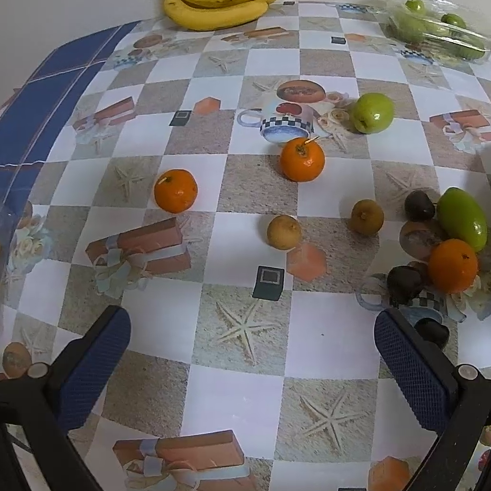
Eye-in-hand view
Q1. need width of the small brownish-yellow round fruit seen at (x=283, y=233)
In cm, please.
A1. 2.5

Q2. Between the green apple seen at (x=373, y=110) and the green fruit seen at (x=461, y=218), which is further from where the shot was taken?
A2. green apple

